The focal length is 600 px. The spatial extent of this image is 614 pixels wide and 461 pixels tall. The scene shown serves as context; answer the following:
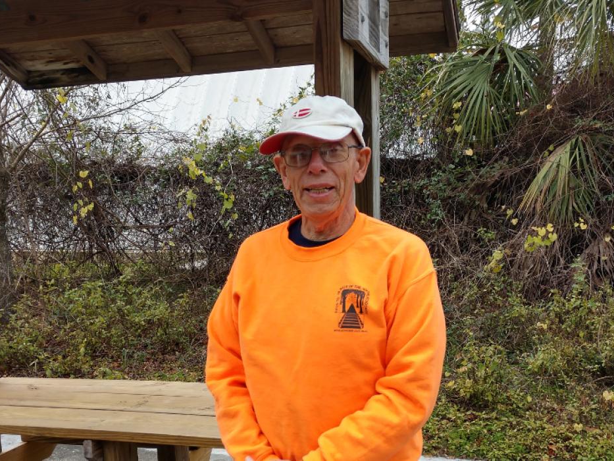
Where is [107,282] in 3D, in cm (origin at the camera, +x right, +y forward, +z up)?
(-246, 744, -64)

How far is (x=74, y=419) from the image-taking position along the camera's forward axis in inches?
114

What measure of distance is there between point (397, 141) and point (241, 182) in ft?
6.51

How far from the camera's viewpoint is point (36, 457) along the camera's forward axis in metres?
3.22

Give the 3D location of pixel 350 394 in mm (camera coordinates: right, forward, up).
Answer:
(112, 1560, -425)

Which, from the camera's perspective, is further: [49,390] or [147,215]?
[147,215]

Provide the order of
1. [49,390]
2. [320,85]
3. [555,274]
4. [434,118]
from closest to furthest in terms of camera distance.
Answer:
1. [320,85]
2. [49,390]
3. [555,274]
4. [434,118]

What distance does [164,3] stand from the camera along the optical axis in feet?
8.64

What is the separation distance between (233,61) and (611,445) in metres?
3.32

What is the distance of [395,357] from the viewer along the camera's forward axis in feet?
4.93

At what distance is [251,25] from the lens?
2971 millimetres

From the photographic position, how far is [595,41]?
5.63 m

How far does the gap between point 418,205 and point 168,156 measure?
10.3 ft

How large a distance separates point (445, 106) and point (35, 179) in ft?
16.6

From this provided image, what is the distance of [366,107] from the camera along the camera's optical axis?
2.58 metres

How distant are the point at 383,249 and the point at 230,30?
199 centimetres

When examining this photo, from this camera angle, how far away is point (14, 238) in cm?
729

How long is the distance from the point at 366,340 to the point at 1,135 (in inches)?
240

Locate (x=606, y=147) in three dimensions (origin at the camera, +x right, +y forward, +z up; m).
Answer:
(3.09, 6.22, 0.85)

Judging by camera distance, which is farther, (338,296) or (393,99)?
(393,99)

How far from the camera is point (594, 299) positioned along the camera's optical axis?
5.29m

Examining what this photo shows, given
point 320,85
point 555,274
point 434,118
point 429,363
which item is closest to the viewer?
point 429,363

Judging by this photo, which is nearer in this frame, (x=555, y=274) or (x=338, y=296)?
(x=338, y=296)
